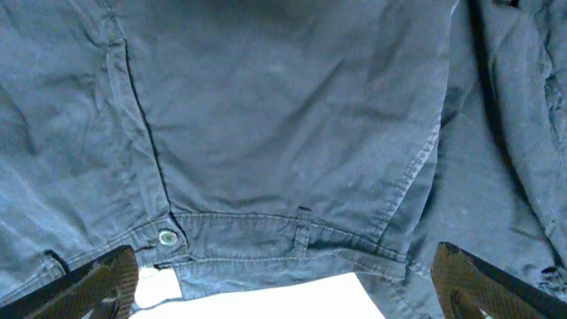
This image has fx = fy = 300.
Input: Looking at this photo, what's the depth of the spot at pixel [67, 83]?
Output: The spot at pixel [67, 83] sits 8.3in from the camera.
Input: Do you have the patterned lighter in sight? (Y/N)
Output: N
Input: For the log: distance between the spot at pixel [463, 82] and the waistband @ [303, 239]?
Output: Measured in 3D, the distance from the spot at pixel [463, 82] to the waistband @ [303, 239] is 7.0in.
